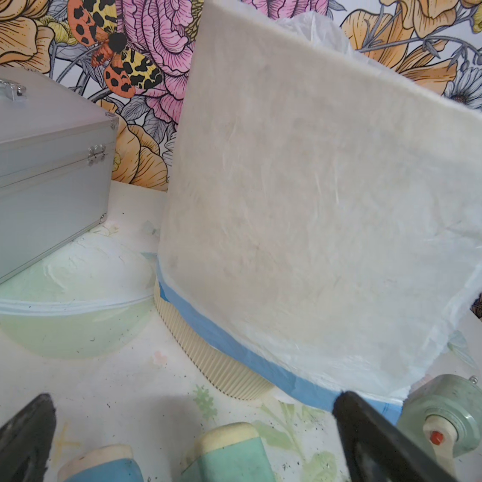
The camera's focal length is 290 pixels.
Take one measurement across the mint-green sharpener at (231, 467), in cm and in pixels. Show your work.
Real size ≈ 6.8 cm
Edges: (181, 467), (270, 467)
Size in the image = 270 − 181 = 89 px
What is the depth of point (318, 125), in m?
0.154
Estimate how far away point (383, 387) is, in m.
0.207
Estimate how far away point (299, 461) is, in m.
0.296
